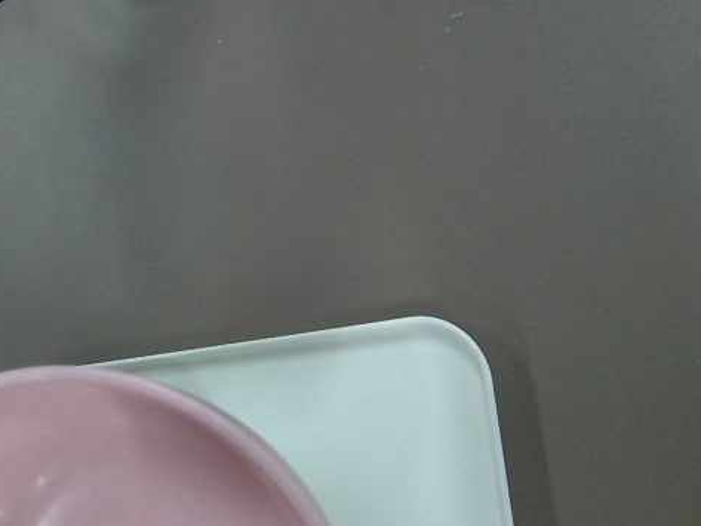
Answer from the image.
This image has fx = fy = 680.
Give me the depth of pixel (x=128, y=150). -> The camera is 441 mm from pixel (x=128, y=150).
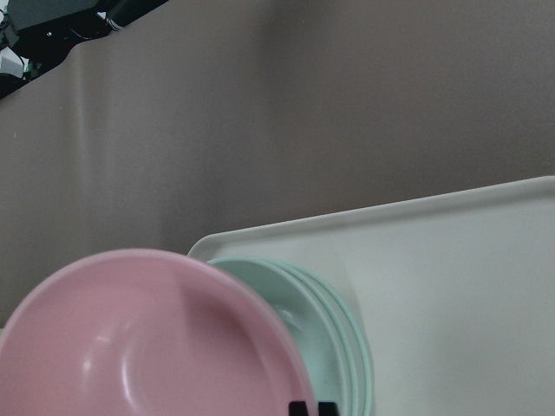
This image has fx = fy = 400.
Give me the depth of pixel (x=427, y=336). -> The camera is 254 mm from pixel (x=427, y=336).
